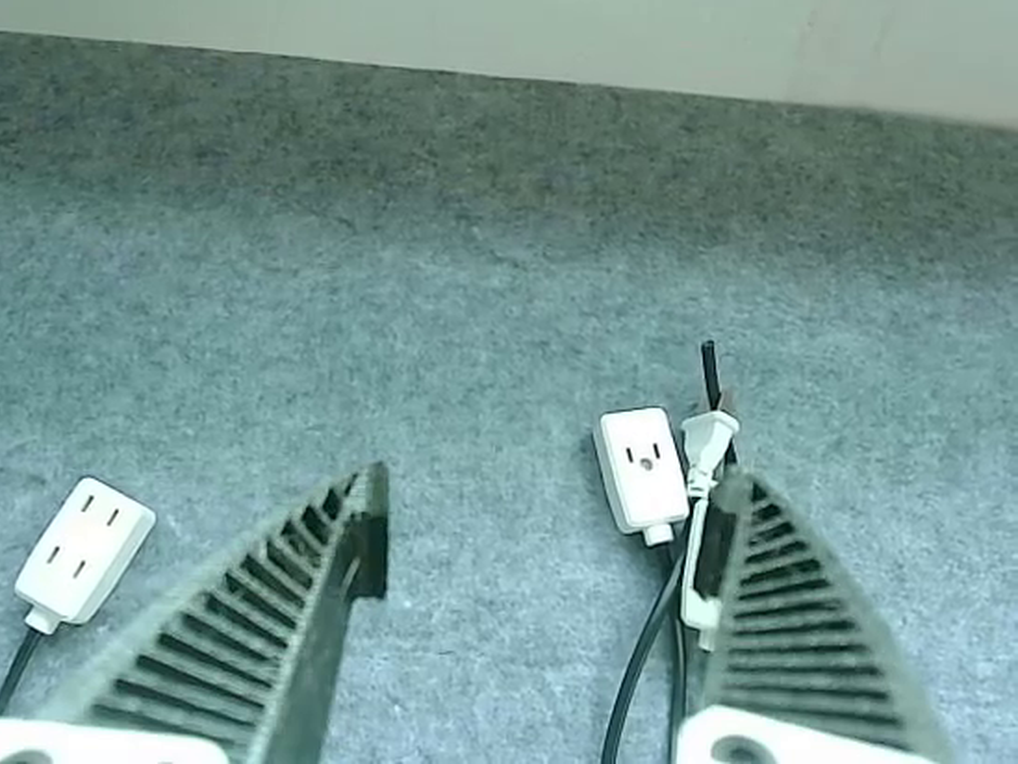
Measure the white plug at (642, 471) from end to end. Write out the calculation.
True span ≈ 5.4 cm
Edge pixels: (627, 413), (660, 542)
Span in the image = √((660 - 627)² + (542 - 413)²) = 133 px
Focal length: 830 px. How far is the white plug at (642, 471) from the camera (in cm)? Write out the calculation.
Distance from the camera = focal length × true span / span in the image = 830 × 5.4 / 133 = 33.7 cm
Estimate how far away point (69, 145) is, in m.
0.417
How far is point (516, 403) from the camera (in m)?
0.378
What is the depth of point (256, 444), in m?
0.360
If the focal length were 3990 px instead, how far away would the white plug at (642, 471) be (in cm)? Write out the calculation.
Distance from the camera = focal length × true span / span in the image = 3990 × 5.4 / 133 = 162.0 cm
